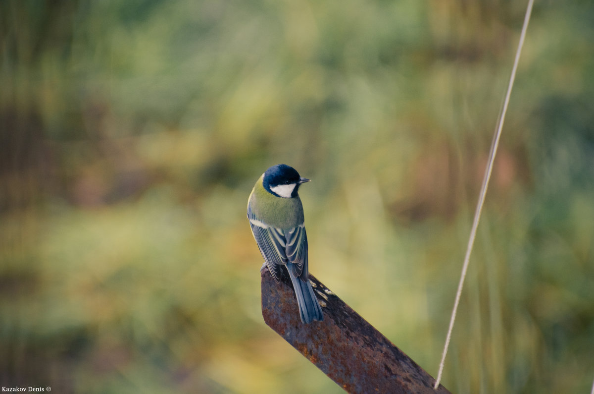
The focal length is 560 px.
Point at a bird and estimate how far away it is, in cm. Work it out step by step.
Position in the image: (283, 233)
Edges: (268, 169), (306, 323)
Size in pixels = √((306 − 268)² + (323 − 169)²) = 159 px
Physical size ≈ 12.8 cm
Depth = focal length × physical size ÷ size in pixels = 560 × 12.8 ÷ 159 = 45.1 cm
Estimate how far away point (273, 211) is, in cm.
46.2
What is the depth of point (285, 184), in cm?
47.1
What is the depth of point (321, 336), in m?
0.288
